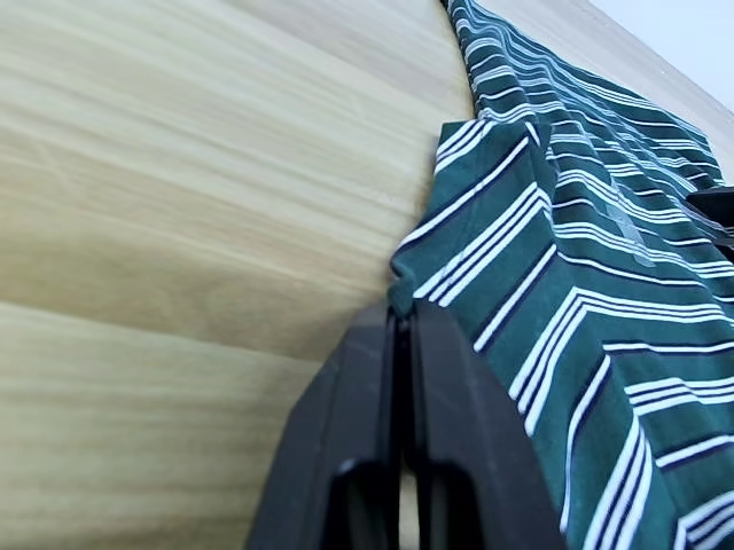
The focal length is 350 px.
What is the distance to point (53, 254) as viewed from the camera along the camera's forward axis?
0.253ft

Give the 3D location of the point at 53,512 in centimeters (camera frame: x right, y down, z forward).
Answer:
(-5.7, 3.9, 6.0)

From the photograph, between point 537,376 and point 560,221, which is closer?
point 537,376

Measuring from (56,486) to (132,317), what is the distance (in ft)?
0.11

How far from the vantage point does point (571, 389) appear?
114 millimetres

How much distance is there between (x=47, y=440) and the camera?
0.06 metres

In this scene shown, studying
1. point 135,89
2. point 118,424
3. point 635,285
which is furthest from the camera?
point 635,285

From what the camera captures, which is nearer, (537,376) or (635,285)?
(537,376)

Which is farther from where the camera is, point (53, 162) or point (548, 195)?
point (548, 195)

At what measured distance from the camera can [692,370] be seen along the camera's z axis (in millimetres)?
144

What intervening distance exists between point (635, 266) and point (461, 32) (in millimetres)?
182

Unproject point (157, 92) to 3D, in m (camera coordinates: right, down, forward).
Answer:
(-0.068, -0.064, 0.110)

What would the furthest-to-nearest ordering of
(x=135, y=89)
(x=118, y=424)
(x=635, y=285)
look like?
(x=635, y=285), (x=135, y=89), (x=118, y=424)

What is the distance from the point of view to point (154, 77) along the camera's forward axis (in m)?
0.11

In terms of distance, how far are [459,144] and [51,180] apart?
0.14m

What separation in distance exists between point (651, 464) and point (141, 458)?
0.474 feet

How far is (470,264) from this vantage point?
0.402ft

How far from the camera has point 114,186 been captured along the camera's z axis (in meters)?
0.09

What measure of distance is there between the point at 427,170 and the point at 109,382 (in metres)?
0.13

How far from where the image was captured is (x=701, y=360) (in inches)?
5.87

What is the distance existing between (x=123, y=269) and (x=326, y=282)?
51mm

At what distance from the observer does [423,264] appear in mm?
118

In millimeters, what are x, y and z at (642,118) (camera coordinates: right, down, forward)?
(239, -156, 306)
